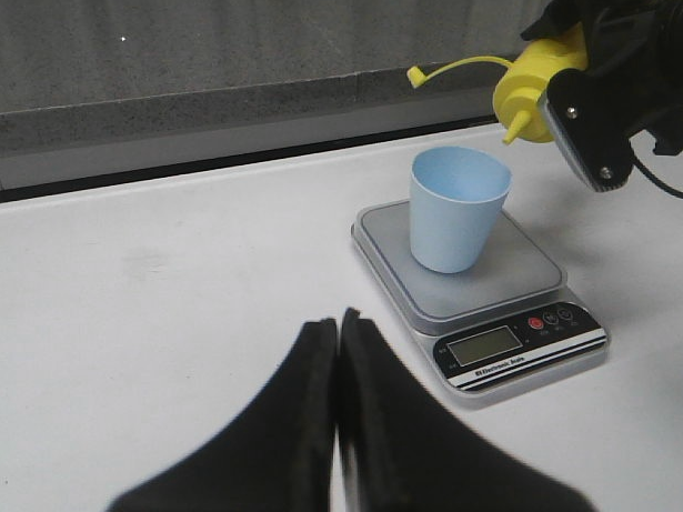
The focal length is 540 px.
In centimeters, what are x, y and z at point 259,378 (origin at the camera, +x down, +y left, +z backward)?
(9.0, 6.1, -40.9)

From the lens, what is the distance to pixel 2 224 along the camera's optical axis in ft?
1.705

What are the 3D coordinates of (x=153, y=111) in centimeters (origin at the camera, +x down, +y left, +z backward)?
(-14.3, 18.6, -53.3)

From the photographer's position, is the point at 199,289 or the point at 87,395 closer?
the point at 87,395

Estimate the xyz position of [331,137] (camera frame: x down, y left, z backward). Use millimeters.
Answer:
(-142, 12, -646)

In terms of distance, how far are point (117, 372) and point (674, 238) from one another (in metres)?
0.531

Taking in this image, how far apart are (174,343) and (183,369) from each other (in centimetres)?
2.6

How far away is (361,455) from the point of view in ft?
0.269

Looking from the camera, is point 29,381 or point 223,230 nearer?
point 29,381

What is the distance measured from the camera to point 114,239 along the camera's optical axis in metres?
0.513

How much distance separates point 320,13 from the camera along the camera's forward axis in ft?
2.370

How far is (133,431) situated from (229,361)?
8.0cm

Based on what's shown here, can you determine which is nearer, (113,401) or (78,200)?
(113,401)

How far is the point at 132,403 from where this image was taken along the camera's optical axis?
0.388 meters

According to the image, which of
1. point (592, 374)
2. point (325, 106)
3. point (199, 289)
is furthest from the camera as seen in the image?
point (325, 106)

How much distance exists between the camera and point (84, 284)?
469mm

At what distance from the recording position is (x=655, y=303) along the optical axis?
1.590 ft

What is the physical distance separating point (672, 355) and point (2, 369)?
1.679 feet

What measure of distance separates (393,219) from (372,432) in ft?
1.394

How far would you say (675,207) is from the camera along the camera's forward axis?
1.944 ft

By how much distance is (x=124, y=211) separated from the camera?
0.544m

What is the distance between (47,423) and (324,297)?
222mm

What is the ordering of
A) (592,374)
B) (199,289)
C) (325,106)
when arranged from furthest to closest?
(325,106), (199,289), (592,374)
